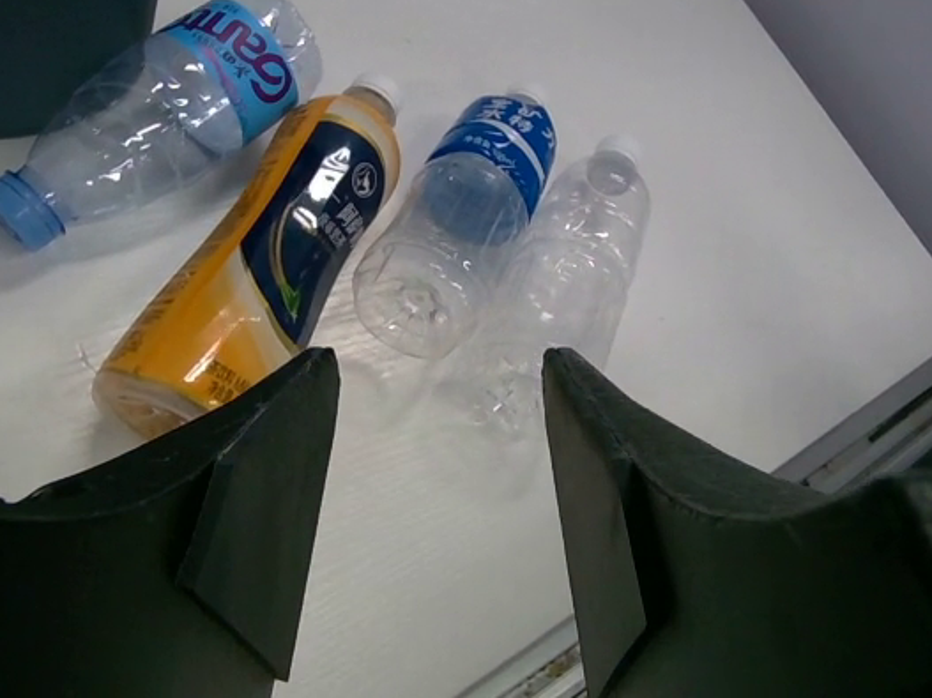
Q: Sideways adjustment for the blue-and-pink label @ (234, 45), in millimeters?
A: Should be 97 mm to the left.
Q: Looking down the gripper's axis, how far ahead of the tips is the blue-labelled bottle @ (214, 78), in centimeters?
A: That'd be 18.0 cm.
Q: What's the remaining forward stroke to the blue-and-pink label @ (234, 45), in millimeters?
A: 196 mm from the fingertips.
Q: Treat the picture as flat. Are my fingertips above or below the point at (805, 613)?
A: The fingertips appear above the point at (805, 613) in the picture.
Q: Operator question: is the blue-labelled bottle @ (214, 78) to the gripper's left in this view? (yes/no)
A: Yes
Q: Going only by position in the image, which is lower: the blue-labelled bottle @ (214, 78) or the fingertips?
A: In the image, the fingertips appear lower than the blue-labelled bottle @ (214, 78).
